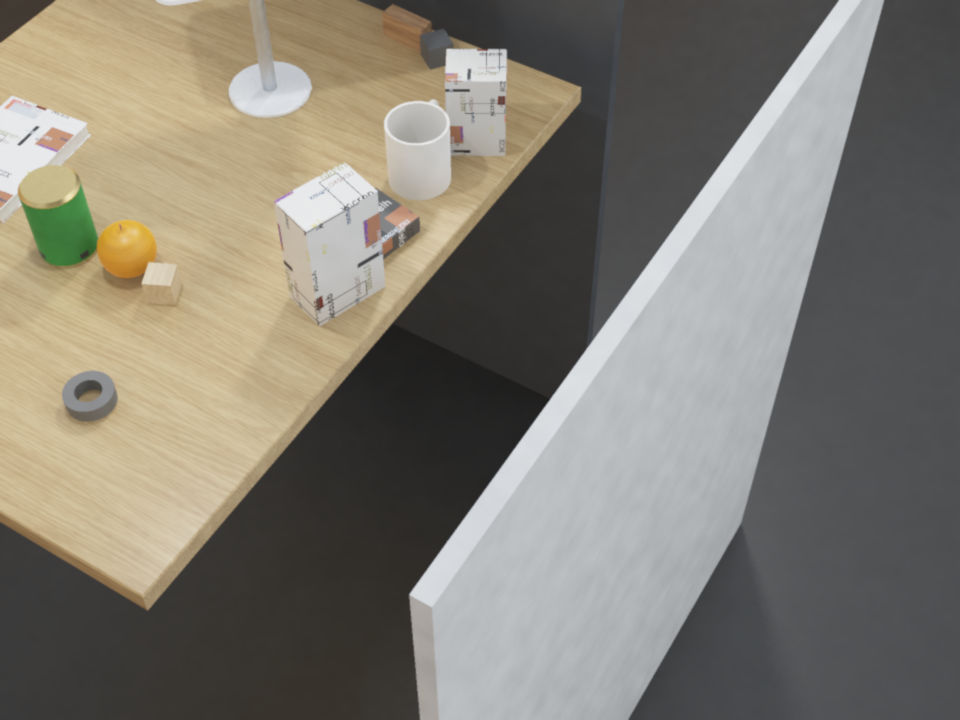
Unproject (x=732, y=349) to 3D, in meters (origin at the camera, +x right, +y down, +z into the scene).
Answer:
(0.306, -0.013, 1.662)

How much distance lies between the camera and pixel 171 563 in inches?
56.84

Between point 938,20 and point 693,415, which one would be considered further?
point 938,20

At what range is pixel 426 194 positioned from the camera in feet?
5.816

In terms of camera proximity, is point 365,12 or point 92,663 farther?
point 92,663

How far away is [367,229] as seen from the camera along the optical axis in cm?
158.9

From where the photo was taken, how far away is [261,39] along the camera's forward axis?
1831 mm

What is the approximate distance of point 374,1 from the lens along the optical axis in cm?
214.0

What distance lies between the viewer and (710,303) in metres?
1.436

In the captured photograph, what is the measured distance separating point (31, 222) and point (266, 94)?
40.1cm

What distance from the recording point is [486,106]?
1763 mm

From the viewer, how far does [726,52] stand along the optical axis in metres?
3.288

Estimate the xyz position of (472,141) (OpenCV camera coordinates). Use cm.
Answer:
(-1.0, -28.8, 181.0)

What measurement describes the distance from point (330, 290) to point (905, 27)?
7.335 ft

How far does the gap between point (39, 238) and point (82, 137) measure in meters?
0.231

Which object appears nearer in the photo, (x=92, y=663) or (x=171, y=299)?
(x=171, y=299)

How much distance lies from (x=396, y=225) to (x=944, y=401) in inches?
54.23
